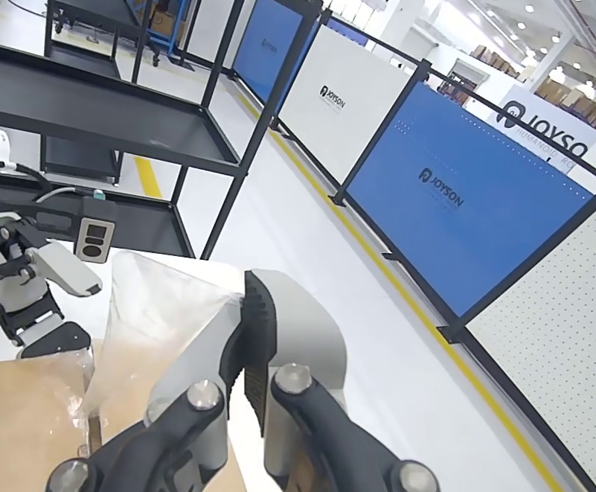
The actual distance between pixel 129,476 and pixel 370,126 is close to two hundred sixty centimetres.
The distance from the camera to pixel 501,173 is two hundred centimetres.
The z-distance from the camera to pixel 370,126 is two hundred forty-eight centimetres.
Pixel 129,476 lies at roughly seven centimetres from the camera.
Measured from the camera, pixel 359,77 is two hundred forty-six centimetres away.
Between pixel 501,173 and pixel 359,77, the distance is one hundred eight centimetres.
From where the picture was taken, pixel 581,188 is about one hundred seventy-six centimetres away.
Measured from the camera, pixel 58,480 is six centimetres away.
